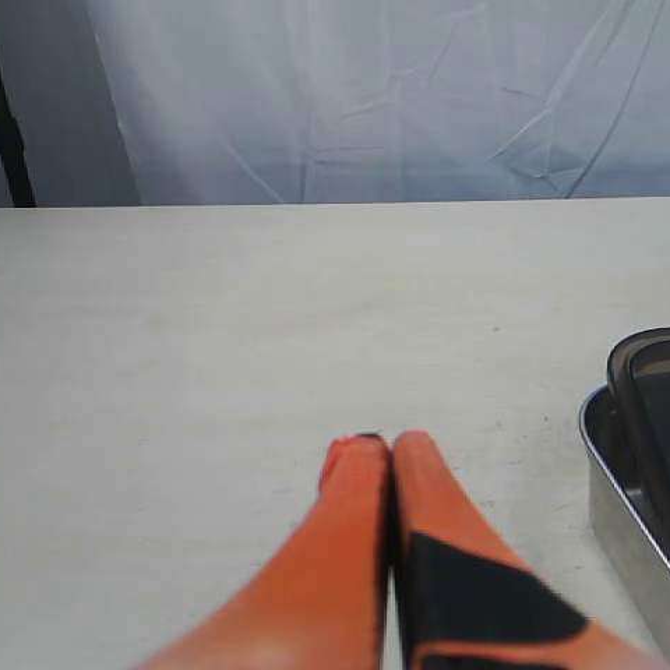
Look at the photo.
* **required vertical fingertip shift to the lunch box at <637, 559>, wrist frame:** down 123 mm
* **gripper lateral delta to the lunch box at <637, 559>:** right 101 mm
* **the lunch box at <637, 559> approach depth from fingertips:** 126 mm
